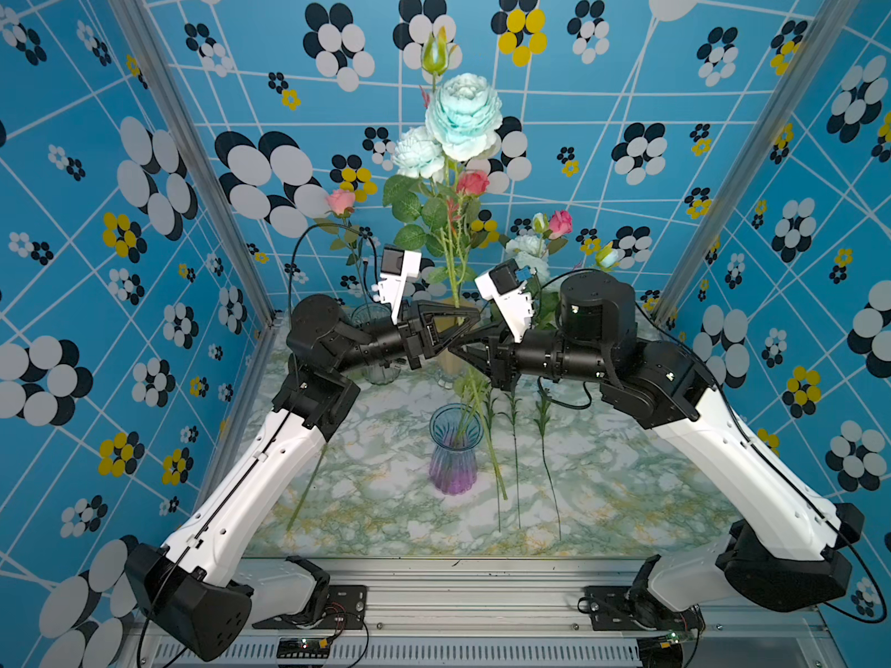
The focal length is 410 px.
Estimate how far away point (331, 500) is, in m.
0.885
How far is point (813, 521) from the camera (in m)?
0.389
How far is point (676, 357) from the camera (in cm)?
42.0
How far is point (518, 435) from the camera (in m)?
0.976
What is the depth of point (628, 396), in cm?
40.8
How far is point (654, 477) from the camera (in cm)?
91.3
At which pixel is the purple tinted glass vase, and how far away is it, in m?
(454, 469), 0.910 m
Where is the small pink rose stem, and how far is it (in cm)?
(561, 222), 78.8 cm
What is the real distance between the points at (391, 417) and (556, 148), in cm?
72.5
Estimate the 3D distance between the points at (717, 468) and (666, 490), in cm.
56.0
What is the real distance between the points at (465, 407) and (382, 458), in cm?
28.8
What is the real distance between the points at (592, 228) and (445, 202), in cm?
71.8
